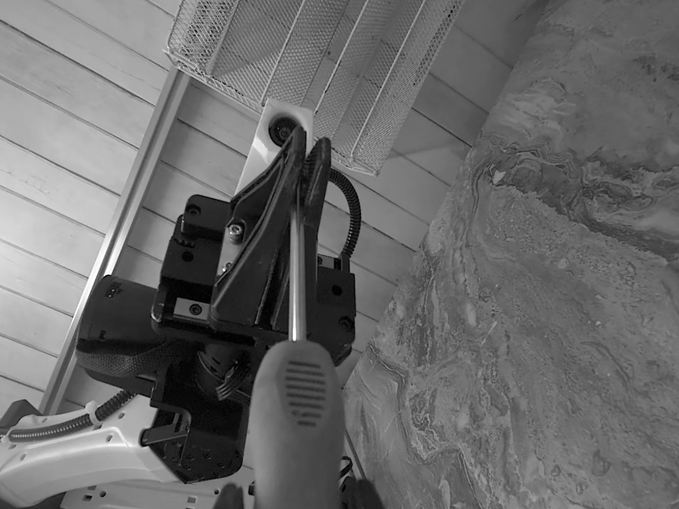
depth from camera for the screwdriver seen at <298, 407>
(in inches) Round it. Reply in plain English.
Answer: Its depth is about 3 in.
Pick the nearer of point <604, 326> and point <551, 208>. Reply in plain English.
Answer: The closer one is point <604, 326>.
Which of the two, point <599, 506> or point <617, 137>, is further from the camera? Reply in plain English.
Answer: Point <617, 137> sits farther back.
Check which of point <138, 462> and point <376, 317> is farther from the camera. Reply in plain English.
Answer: Point <376, 317> lies farther out.
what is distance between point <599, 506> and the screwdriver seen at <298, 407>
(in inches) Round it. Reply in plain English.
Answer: I get 12 in.
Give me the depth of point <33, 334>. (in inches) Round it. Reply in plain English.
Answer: Close to 24 in.
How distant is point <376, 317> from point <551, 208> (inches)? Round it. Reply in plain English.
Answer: They're about 14 in apart.
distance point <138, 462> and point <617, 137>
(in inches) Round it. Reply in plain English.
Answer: My estimate is 20 in.
